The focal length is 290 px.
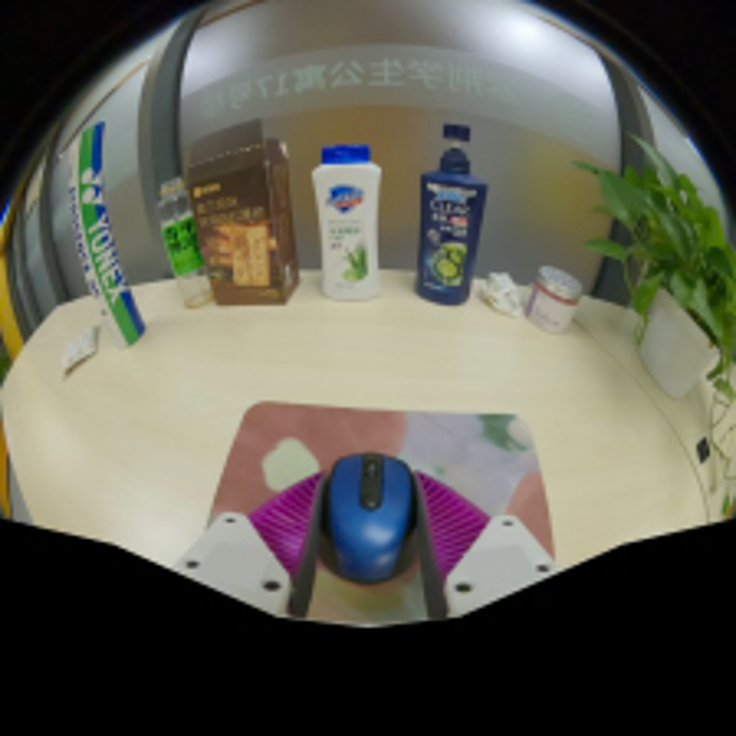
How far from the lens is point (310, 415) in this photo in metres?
0.24

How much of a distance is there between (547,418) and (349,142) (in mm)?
499

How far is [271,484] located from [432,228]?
315 millimetres

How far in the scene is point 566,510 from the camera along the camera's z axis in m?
0.17

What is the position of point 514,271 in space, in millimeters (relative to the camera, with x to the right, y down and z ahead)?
(296, -195, 508)

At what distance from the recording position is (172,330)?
1.142 ft

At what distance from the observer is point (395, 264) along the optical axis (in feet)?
1.75

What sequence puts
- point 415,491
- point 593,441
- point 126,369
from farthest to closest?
point 126,369 → point 593,441 → point 415,491

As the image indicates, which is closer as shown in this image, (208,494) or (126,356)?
(208,494)

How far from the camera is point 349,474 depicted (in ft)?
0.46

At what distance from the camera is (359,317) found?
0.35 m

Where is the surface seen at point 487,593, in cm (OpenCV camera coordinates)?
(3.3, 6.3, 5.5)

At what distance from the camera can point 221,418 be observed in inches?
9.42

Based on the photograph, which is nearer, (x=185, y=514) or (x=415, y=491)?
(x=415, y=491)

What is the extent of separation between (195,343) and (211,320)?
0.05m

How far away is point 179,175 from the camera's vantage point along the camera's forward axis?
0.41 meters

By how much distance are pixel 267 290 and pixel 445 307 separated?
0.24 meters

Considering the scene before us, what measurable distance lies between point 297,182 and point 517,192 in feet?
1.32

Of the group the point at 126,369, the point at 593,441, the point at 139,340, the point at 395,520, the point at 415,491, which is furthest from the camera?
the point at 139,340

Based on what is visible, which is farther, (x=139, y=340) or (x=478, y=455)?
(x=139, y=340)

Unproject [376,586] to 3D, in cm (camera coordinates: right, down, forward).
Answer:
(0.5, 13.8, 14.1)

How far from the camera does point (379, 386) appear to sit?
26.9 cm

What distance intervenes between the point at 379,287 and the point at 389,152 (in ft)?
0.84
